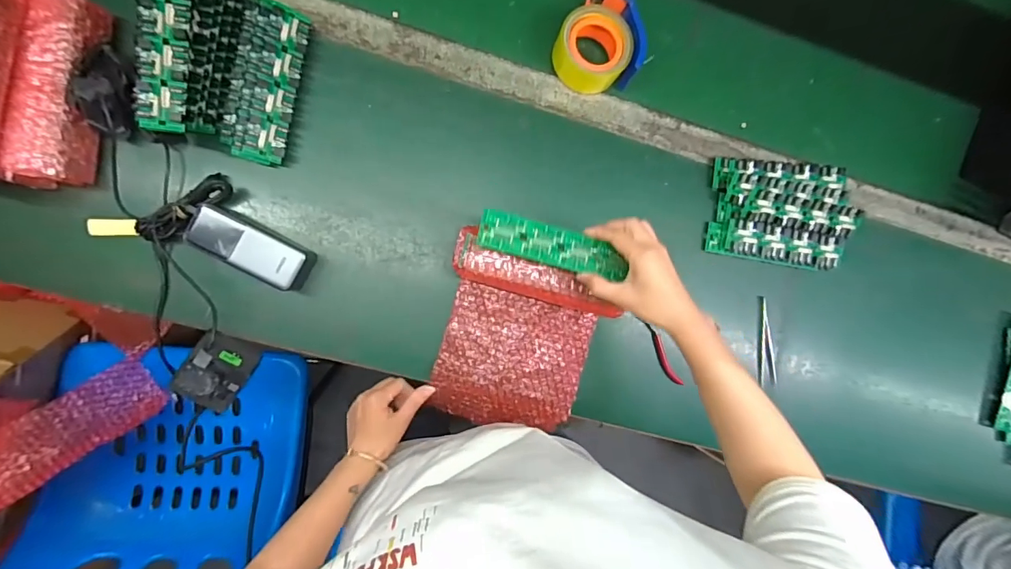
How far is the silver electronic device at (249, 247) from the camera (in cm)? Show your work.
Edge pixels: (190, 218), (306, 278)
Actual size across the line of sight ≈ 15.6 cm
Size in the image = √((306 - 190)² + (278 - 218)²) = 131 px
Focal length ≈ 450 px
Distance = focal length × actual size / size in the image = 450 × 15.6 / 131 = 53.6 cm
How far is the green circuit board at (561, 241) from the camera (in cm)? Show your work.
Edge pixels: (479, 226), (628, 267)
Actual size across the line of sight ≈ 16.8 cm
Size in the image = √((628 - 479)² + (267 - 226)²) = 155 px
Distance = focal length × actual size / size in the image = 450 × 16.8 / 155 = 48.8 cm
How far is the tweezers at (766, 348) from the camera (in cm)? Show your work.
Edge pixels: (762, 296), (768, 389)
Actual size across the line of sight ≈ 13.6 cm
Size in the image = √((768 - 762)² + (389 - 296)²) = 93 px
Distance = focal length × actual size / size in the image = 450 × 13.6 / 93 = 65.8 cm
